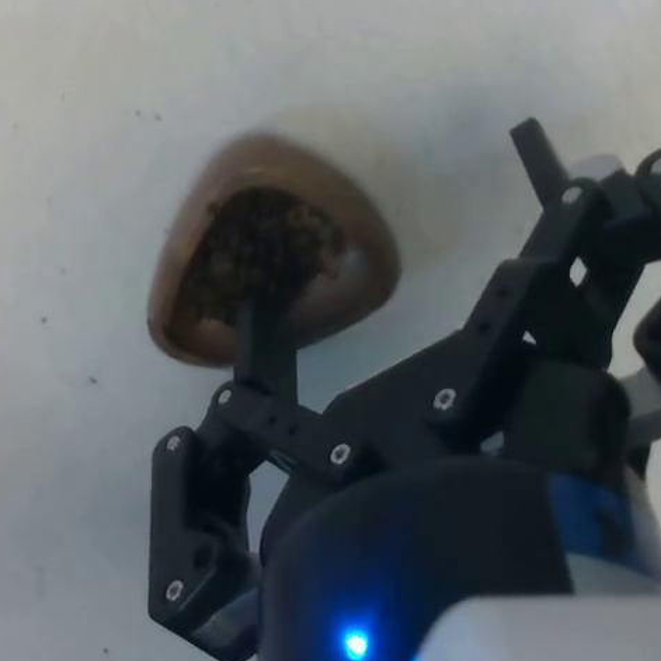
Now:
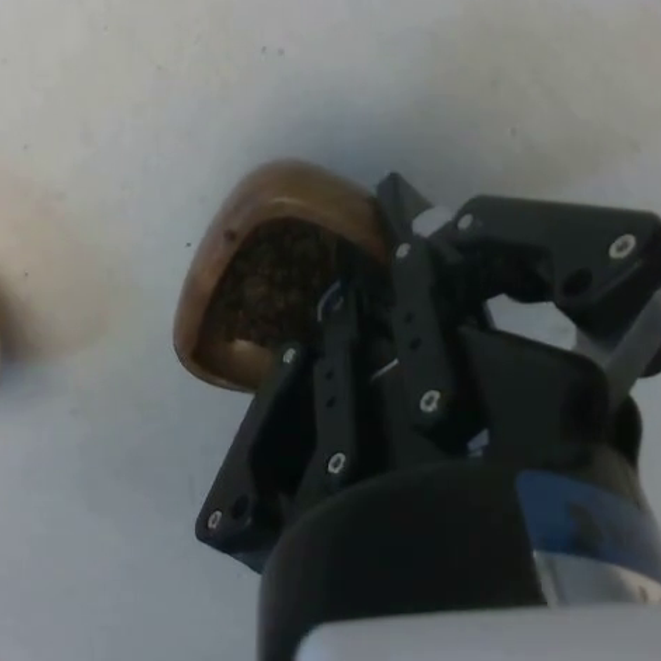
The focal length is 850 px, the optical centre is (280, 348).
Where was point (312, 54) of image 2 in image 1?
[188, 123]
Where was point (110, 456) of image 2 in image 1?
out of view
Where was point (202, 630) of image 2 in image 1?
out of view
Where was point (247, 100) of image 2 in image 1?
[115, 168]
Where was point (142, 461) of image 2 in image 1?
out of view
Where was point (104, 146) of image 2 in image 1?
out of view
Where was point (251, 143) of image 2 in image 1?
[119, 214]
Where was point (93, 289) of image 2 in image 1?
out of view
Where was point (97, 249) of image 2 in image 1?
out of view
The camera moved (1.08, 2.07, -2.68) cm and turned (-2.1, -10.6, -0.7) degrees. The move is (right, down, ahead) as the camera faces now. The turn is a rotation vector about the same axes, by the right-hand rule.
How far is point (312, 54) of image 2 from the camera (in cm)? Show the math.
In image 1: (188, 123)
Lens distortion: small
With the camera's turn undone = (188, 123) rotated by (2.1, 10.6, 0.7) degrees = (349, 90)
Disparity in x = 349 − 312 = 37 px
Pixels from centre = 349 − 280 = 69 px
Depth = (focal length × move right − pixels from centre × move ahead) ÷ disparity = (850 × 1.08 − 69 × (-2.68)) ÷ 37 = (918 − (-184.92)) ÷ 37 = 1102.92 ÷ 37 = 29.8 cm
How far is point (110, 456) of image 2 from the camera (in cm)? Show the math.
In image 1: out of view, so can't triangulate
Estimated depth ≈ 48.2 cm
